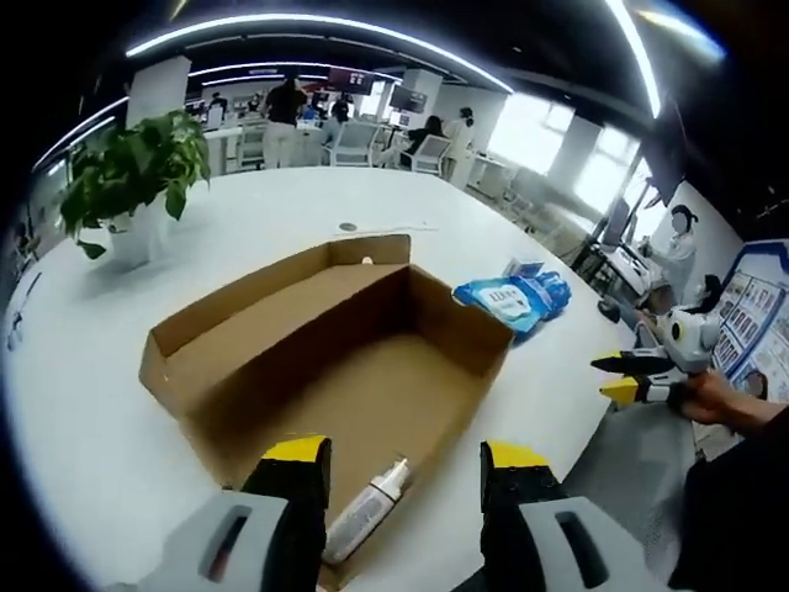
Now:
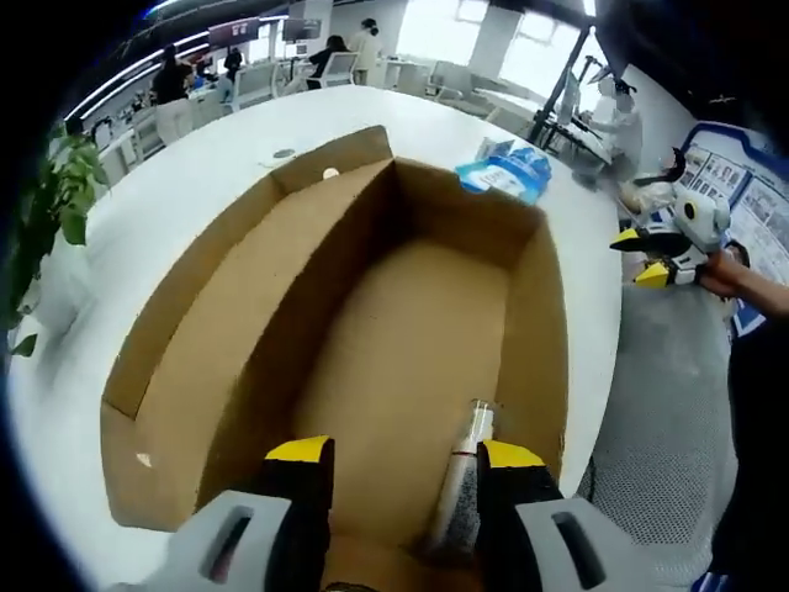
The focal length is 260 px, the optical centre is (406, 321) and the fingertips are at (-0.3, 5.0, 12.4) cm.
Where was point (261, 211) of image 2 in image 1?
[312, 270]
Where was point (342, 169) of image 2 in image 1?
[375, 260]
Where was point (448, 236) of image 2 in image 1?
[433, 336]
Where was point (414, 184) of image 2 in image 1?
[419, 288]
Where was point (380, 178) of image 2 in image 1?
[391, 277]
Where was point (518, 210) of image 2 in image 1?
[492, 326]
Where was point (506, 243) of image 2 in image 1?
[479, 353]
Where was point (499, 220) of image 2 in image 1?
[476, 331]
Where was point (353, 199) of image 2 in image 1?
[363, 287]
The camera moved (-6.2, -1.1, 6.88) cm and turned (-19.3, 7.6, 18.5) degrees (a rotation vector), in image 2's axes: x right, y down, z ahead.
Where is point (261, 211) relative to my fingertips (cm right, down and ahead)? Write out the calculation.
Match in image 1: (312, 270)
Lens distortion: too large to triangulate
Depth ≈ 24.2 cm
Right of the camera ≈ -16.3 cm
Down from the camera ≈ -12.5 cm
Offset = (right, down, depth) - fingertips = (-16.3, -12.5, 24.2) - (-0.3, 5.0, 12.4) = (-16.0, -17.5, 11.8) cm
Between the fingers? no
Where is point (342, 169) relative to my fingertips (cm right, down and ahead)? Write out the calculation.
Match in image 1: (375, 260)
Lens distortion: too large to triangulate
Depth ≈ 22.7 cm
Right of the camera ≈ -6.6 cm
Down from the camera ≈ -15.5 cm
Offset = (right, down, depth) - fingertips = (-6.6, -15.5, 22.7) - (-0.3, 5.0, 12.4) = (-6.3, -20.5, 10.3) cm
Between the fingers? no
